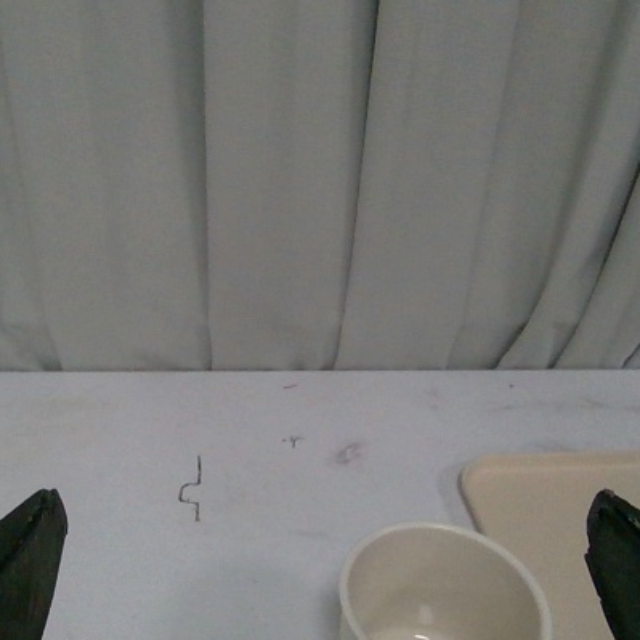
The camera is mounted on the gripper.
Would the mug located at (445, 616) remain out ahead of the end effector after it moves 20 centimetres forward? nope
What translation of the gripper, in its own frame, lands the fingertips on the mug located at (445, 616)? The gripper should go 100 millimetres to the right, 239 millimetres down and 165 millimetres forward.
